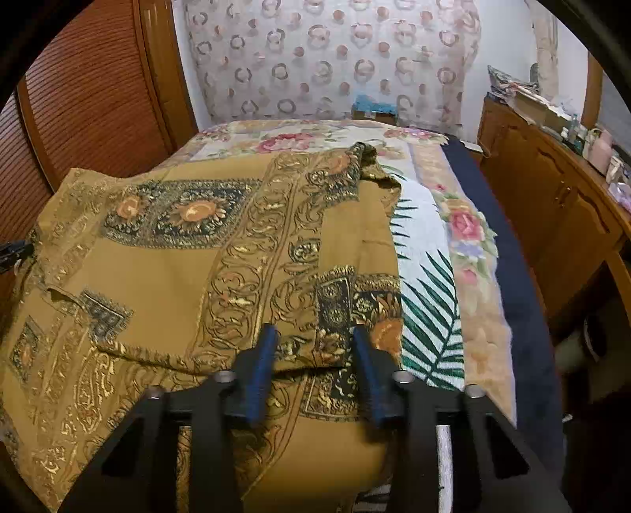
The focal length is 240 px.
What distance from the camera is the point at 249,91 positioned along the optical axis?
154.8 cm

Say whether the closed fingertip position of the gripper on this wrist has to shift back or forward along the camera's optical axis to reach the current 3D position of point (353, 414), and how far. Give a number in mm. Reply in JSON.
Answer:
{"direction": "back", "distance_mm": 42}

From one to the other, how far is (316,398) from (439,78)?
2019 mm

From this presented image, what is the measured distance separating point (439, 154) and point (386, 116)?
2.424ft

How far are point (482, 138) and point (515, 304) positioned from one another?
66.33 inches

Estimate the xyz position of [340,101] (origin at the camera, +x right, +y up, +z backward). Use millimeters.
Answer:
(198, 1283, -1535)

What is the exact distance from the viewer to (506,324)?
38.7 centimetres

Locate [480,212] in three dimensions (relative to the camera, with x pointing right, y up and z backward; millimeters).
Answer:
(515, 180, -619)

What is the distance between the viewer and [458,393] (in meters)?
0.066

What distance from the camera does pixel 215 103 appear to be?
64.93 inches

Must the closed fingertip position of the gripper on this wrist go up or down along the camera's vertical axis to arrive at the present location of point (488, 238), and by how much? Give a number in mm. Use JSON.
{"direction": "up", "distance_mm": 126}

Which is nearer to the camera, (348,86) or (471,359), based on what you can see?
(471,359)

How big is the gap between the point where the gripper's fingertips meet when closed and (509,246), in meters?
0.690

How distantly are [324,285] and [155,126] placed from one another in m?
1.342

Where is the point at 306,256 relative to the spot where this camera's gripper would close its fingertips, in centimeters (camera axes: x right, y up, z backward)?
(-0.5, 4.5, -1.3)

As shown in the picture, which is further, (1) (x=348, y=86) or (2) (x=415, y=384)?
(1) (x=348, y=86)

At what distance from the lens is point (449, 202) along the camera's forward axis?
65.3 cm

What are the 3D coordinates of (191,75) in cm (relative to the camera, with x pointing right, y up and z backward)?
(-105.3, 168.0, -141.3)

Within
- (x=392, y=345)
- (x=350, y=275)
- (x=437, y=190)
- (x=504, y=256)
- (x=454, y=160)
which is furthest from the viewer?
(x=454, y=160)

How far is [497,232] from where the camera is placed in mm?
567

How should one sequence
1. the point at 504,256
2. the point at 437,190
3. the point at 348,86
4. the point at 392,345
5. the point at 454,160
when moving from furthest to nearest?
the point at 348,86, the point at 454,160, the point at 437,190, the point at 504,256, the point at 392,345

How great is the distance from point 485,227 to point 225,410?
0.746 m

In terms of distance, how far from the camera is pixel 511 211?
1115 millimetres

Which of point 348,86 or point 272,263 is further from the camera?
point 348,86

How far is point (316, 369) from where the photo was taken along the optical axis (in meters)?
0.103

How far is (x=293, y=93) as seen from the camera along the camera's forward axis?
1537 mm

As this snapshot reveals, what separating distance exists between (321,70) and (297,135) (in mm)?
894
